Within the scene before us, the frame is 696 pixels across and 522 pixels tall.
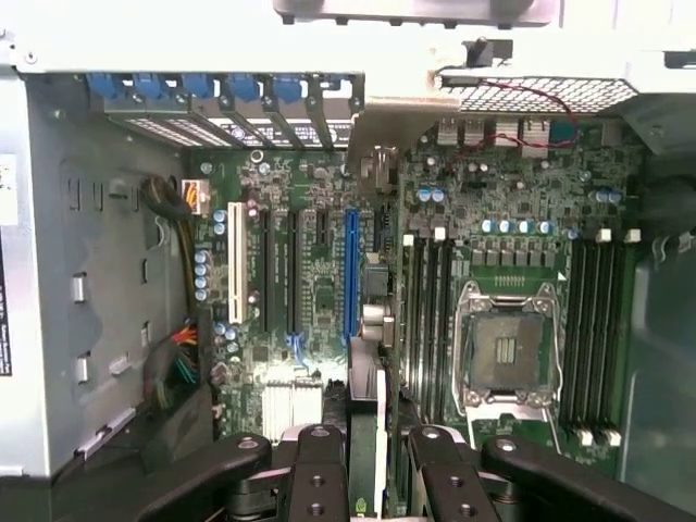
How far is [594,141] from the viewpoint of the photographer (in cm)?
29.3

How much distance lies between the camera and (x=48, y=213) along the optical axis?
176 mm

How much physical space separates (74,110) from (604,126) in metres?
0.300

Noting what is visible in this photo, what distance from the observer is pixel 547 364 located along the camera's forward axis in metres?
0.315

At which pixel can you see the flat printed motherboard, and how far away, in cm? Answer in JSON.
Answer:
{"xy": [314, 293], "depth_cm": 31.5}

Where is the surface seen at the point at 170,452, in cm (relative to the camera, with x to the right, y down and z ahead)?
(-9.9, 10.5, 23.8)

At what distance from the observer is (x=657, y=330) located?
0.288 metres

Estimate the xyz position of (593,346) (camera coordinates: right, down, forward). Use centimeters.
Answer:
(18.0, 5.9, 31.0)

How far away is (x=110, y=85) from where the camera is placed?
185 mm

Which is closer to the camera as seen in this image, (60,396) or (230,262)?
(60,396)

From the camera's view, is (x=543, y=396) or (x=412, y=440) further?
(x=543, y=396)

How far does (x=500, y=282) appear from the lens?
0.311 meters

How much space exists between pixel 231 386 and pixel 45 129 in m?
0.214

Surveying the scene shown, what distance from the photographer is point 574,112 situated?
0.261 metres

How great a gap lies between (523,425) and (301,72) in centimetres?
29.3

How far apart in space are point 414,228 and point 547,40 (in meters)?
0.164

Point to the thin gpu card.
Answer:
[365, 381]

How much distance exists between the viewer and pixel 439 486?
0.082 meters

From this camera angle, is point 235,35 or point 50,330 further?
point 50,330
